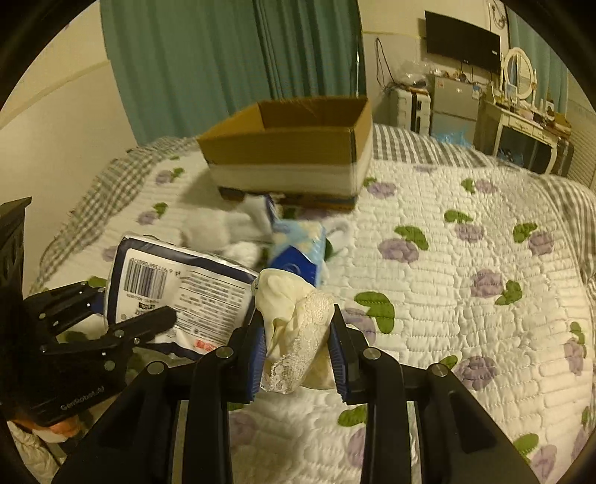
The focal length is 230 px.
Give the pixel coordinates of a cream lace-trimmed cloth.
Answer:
(294, 324)

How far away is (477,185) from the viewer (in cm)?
28.2

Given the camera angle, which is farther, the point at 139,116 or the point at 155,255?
the point at 139,116

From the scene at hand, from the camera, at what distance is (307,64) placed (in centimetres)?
156.7

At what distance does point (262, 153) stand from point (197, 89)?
1.27 metres

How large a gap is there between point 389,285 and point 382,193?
15.2cm

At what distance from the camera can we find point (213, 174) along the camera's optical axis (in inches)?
12.15

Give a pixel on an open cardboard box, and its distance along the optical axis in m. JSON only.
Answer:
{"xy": [294, 156], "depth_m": 0.244}

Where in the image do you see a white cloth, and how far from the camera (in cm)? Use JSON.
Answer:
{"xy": [224, 231], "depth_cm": 25.1}

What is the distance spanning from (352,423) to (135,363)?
202mm

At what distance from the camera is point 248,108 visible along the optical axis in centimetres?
35.1

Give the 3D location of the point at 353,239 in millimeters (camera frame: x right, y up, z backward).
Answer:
(64, 13, -264)

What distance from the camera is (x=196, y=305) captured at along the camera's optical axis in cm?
13.2

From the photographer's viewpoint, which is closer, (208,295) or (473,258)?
(208,295)

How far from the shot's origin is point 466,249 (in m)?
0.22

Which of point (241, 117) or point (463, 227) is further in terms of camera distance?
point (241, 117)

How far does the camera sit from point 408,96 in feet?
3.93

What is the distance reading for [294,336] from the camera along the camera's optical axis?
0.11 meters

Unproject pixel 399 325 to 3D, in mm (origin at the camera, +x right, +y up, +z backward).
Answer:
(91, -68, -185)

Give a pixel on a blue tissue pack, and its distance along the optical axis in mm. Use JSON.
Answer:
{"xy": [298, 253], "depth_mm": 205}

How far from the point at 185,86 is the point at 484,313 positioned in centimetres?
149.8
